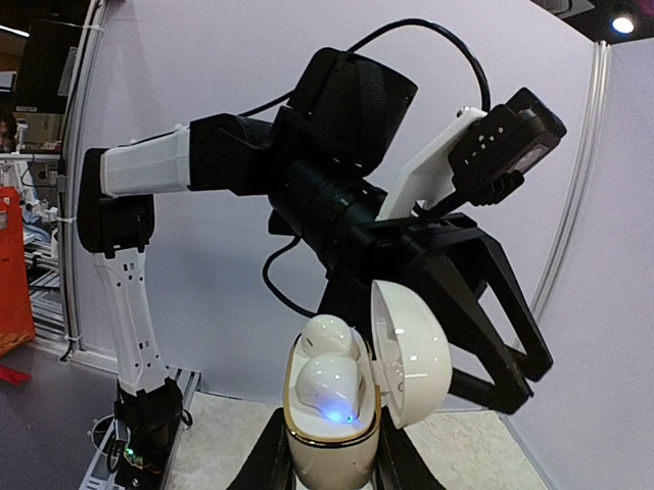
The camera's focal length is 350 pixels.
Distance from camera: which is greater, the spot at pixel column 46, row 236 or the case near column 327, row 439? It's the spot at pixel column 46, row 236.
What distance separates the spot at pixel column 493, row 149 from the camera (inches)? Around 5 in.
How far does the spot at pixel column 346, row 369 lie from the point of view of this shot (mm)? The depth is 76 mm.
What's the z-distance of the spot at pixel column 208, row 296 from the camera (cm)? 63 cm from the camera.
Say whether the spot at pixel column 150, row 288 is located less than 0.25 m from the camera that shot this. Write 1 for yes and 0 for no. 0
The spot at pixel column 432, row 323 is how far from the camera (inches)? Maybe 3 in.
